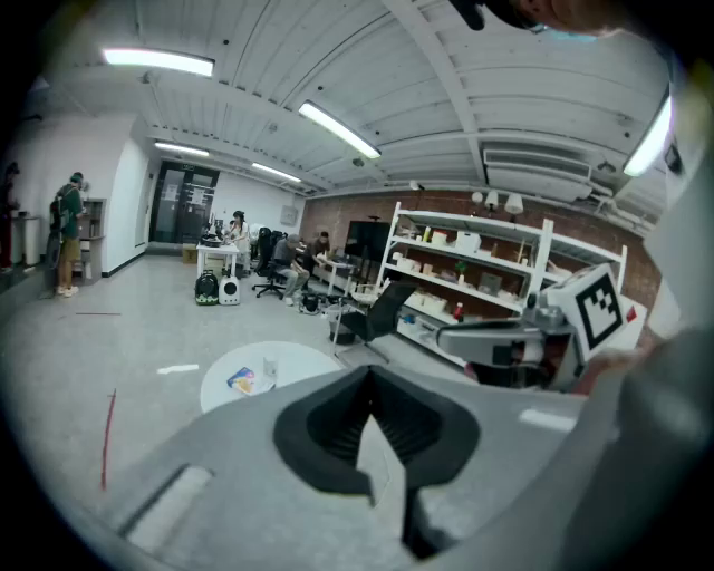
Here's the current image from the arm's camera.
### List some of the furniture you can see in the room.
There are white shelves, desks, office chairs and a low white table.

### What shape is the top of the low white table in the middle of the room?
It is round.

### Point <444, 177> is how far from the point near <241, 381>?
My estimate is 376 cm.

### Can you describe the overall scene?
This is a wide, fisheye view of a bright indoor workspace with a pale floor, a white ceiling and long strip lights. Several people are in the background, some of them near desks, and white shelves full of items stand in front of a brick wall. Dark gripper jaws are in the foreground.

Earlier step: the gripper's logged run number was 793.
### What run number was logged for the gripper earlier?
The logged run number was 793.

